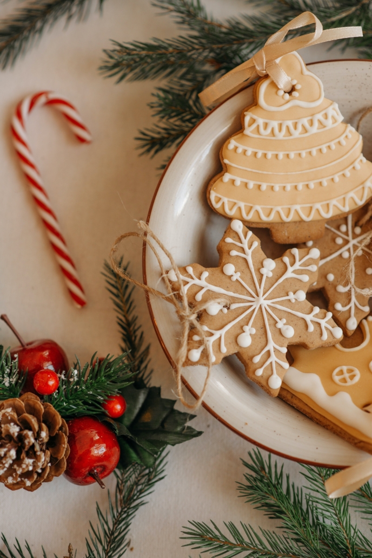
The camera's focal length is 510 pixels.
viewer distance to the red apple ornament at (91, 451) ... 288 mm.
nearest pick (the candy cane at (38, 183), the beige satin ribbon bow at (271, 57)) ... The beige satin ribbon bow.
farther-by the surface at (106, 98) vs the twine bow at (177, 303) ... 95 mm.
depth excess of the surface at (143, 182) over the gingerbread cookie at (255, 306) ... 78 mm.
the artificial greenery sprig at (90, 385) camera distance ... 293 mm.
